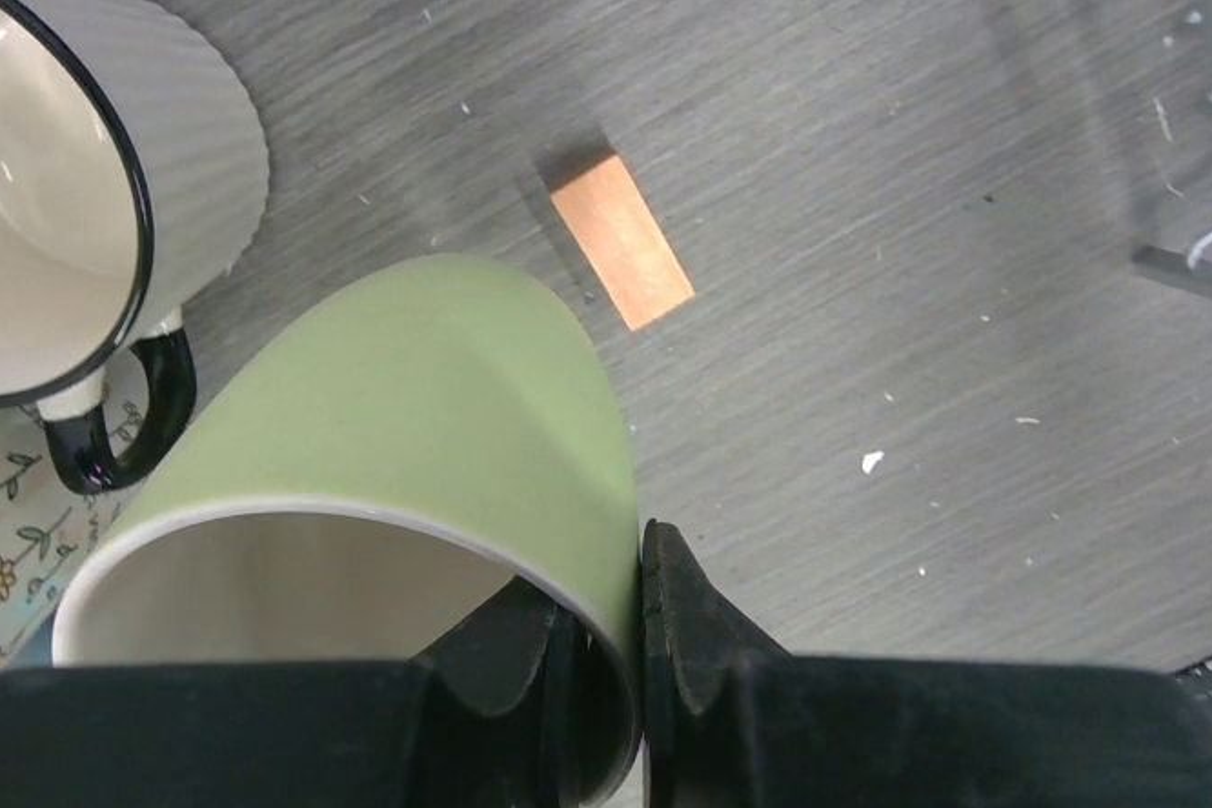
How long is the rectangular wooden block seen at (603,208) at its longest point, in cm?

It measures roughly 4.9 cm.

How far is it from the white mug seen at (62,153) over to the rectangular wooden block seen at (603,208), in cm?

16.2 cm

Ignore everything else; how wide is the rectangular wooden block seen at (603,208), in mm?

Somewhere near 23 mm.

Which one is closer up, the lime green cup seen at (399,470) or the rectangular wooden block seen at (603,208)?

Should be the lime green cup.

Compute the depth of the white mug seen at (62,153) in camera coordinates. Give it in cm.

23.2 cm, roughly.

